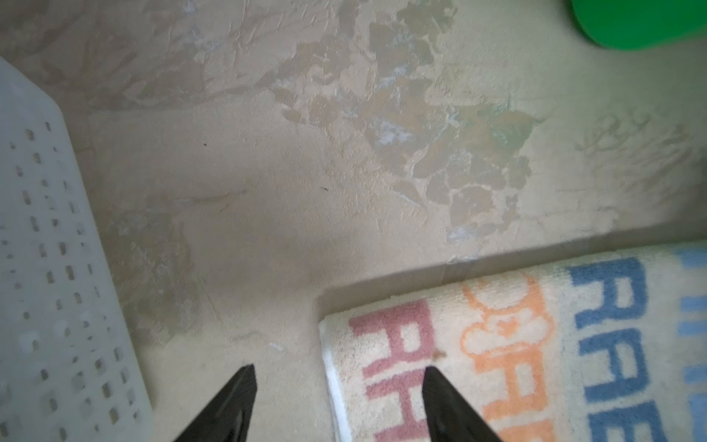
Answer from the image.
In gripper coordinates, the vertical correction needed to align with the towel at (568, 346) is 1.9 in down.
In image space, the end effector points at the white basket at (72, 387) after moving down.
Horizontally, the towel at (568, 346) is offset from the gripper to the right.
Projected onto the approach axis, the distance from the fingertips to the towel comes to 1.5 in.
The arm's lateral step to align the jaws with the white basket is 4.0 in to the left.
